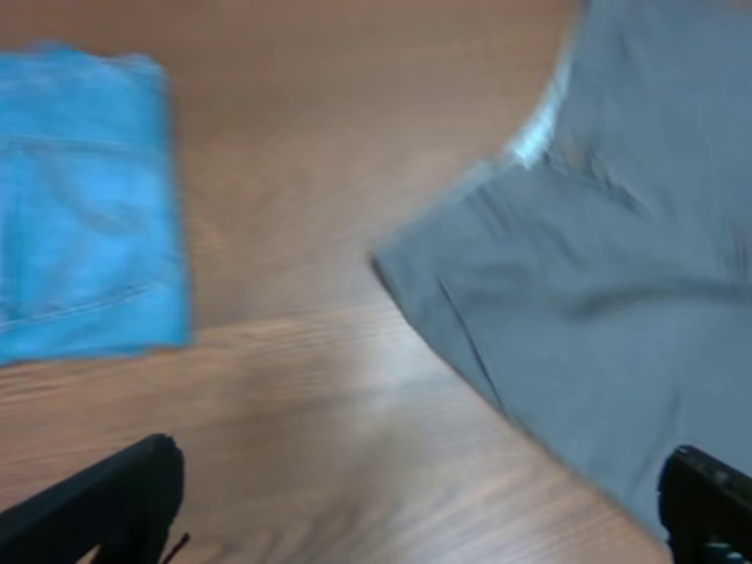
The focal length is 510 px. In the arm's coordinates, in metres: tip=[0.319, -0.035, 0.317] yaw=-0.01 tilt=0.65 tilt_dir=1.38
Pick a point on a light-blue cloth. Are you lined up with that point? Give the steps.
Light-blue cloth: pixel (55, 263)
Going straight down, the gripper lands at: (368, 397)
Error right in the image ~ -0.235 m
Error up in the image ~ 0.096 m
Image right, in the arm's axes = (cos(yaw), sin(yaw)) = (cos(-0.01), sin(-0.01)) = (1.000, -0.010)
Image up, in the arm's axes = (-sin(yaw), cos(yaw)) = (0.010, 1.000)
Move = error right * image right + error up * image up = -0.235 * (1.000, -0.010) + 0.096 * (0.010, 1.000) = (-0.234, 0.098) m
Goal = tip + move = (0.319, -0.035) + (-0.234, 0.098) = (0.085, 0.063) m
Length of the move = sqrt((-0.234)**2 + 0.098**2) = 0.254 m
Lined up (within 0.02 m)? 0.254 >= 0.02, so no
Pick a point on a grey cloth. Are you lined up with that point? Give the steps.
Grey cloth: pixel (661, 282)
Going straight down, the gripper lands at: (368, 397)
Error right in the image ~ 0.267 m
Error up in the image ~ 0.104 m
Image right, in the arm's axes = (cos(yaw), sin(yaw)) = (cos(-0.01), sin(-0.01)) = (1.000, -0.010)
Image up, in the arm's axes = (-sin(yaw), cos(yaw)) = (0.010, 1.000)
Move = error right * image right + error up * image up = 0.267 * (1.000, -0.010) + 0.104 * (0.010, 1.000) = (0.268, 0.101) m
Goal = tip + move = (0.319, -0.035) + (0.268, 0.101) = (0.587, 0.066) m
Length of the move = sqrt(0.268**2 + 0.101**2) = 0.286 m
Lined up (within 0.02 m)? 0.286 >= 0.02, so no
